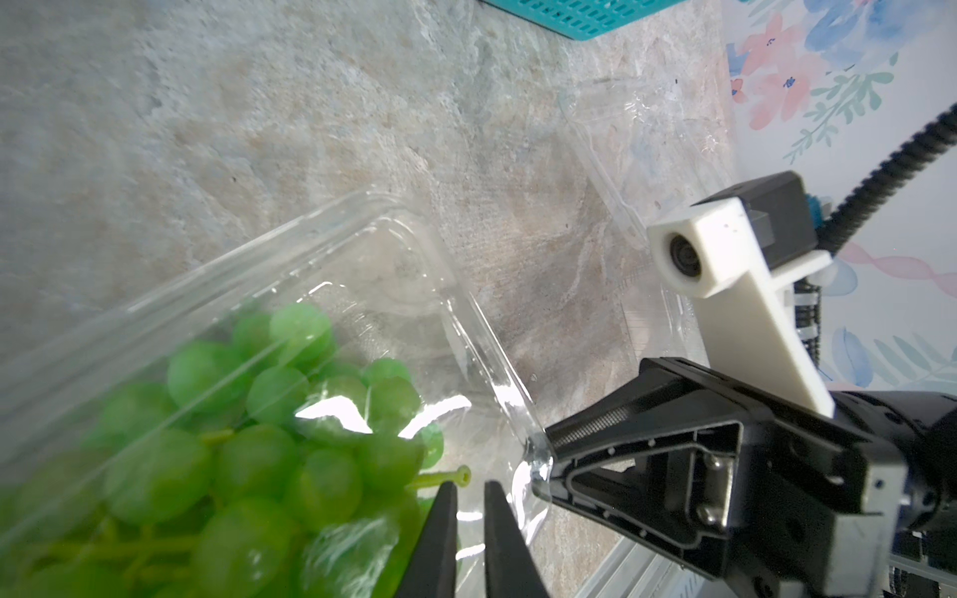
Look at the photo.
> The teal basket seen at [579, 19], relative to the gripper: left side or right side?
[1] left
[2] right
2
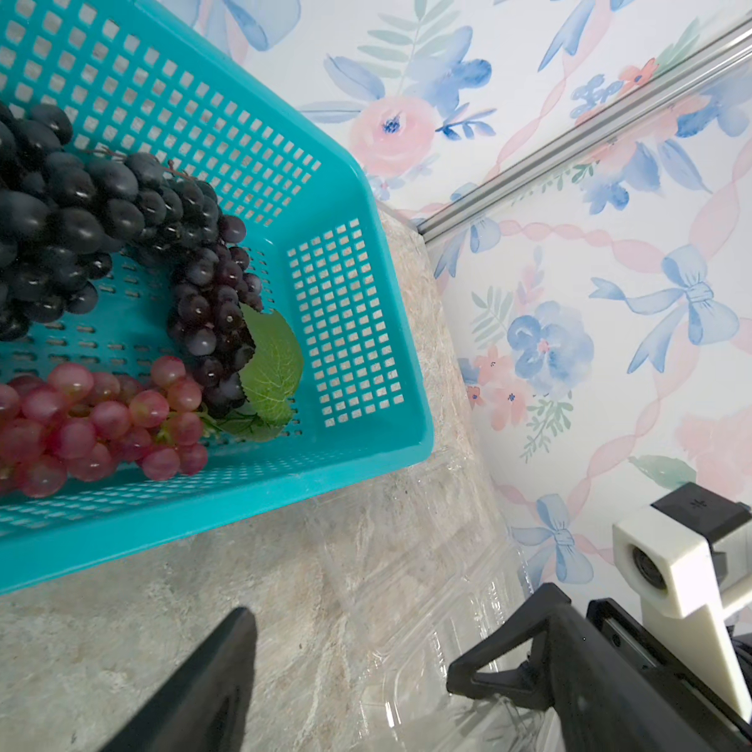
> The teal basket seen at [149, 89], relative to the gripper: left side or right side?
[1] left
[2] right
1
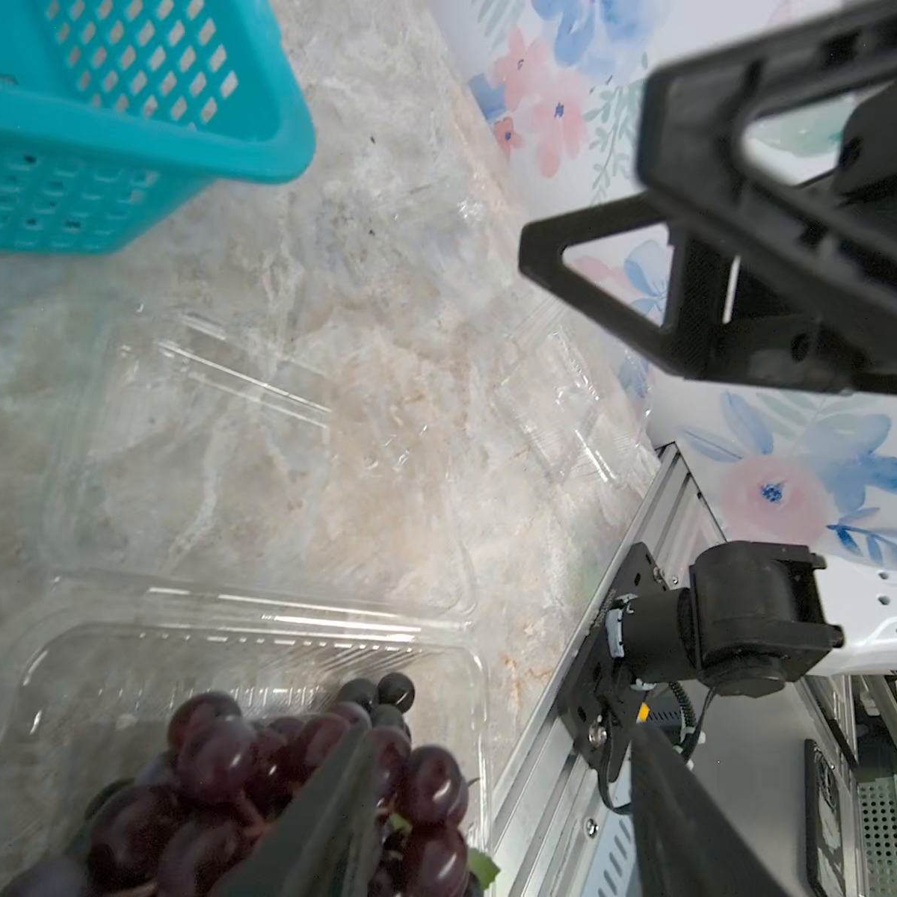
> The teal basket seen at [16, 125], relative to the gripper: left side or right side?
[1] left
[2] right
1
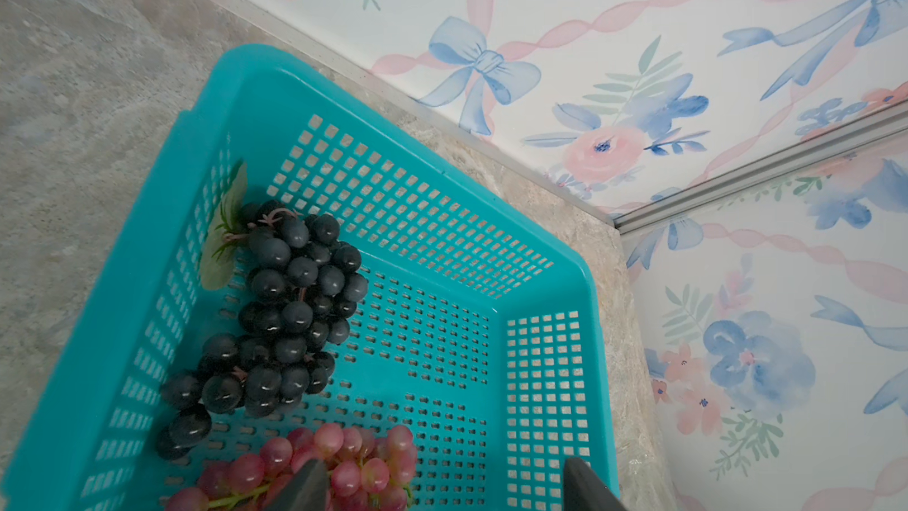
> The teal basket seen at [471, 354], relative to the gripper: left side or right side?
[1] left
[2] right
2
